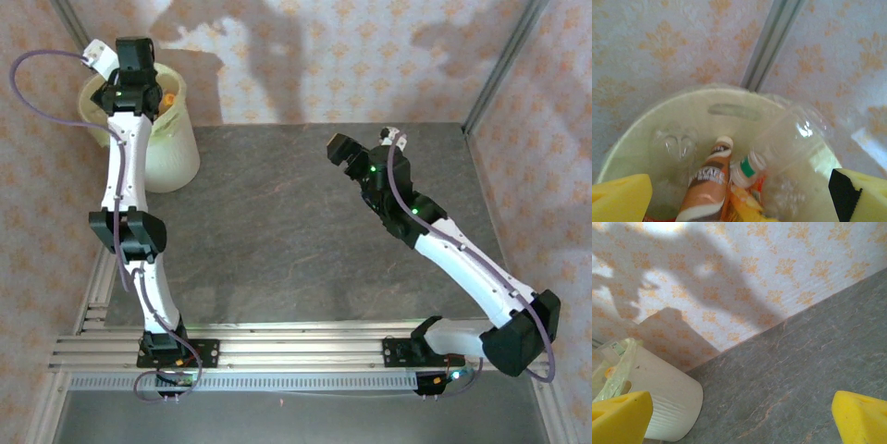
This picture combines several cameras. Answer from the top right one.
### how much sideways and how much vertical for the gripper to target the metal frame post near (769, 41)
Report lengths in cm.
5.1 cm to the right, 4.4 cm up

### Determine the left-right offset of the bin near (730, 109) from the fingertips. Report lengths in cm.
1.5 cm to the left

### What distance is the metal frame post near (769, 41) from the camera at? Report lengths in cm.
31.4 cm

